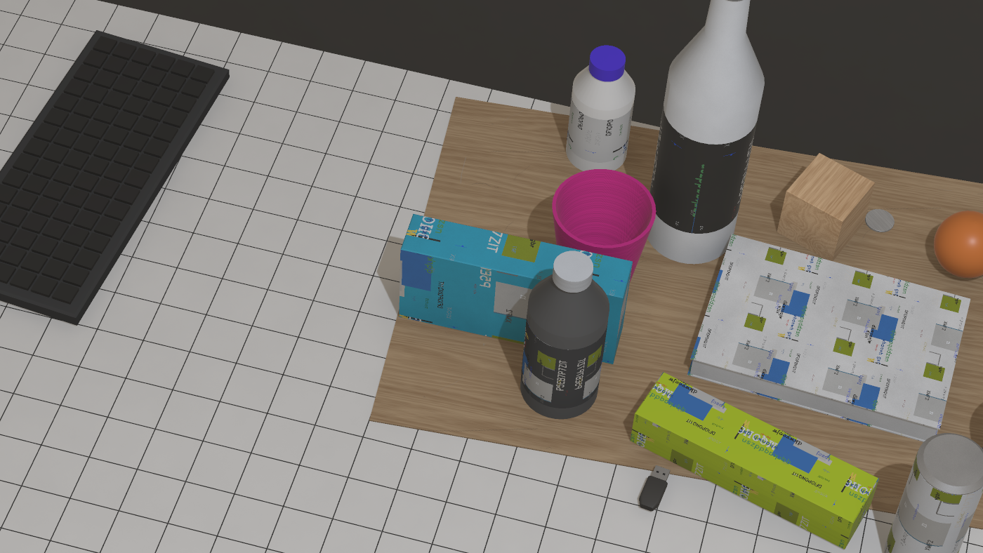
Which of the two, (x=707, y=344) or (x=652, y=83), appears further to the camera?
(x=652, y=83)

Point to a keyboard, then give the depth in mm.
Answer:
(95,169), 1860 mm

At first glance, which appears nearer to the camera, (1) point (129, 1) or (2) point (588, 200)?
(2) point (588, 200)

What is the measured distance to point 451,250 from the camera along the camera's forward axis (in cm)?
172.8

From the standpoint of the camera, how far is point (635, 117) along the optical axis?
7.934 feet

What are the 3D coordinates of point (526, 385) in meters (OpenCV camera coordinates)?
(0.028, 0.086, 1.732)

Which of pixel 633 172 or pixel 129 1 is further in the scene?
pixel 129 1

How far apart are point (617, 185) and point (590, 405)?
186mm

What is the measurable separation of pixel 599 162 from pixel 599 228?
85 millimetres

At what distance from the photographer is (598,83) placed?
72.20 inches

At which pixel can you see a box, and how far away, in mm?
(753, 460), 1675 mm

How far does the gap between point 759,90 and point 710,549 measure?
35.8 centimetres

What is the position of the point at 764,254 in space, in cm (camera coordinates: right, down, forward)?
(22.8, -1.8, 182.6)

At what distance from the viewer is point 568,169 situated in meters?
1.906

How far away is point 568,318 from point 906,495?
0.922 feet

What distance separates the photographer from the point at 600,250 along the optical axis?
1741mm

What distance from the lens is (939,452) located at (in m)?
1.573

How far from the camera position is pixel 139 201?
6.050 ft

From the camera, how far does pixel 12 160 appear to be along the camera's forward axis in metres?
1.866
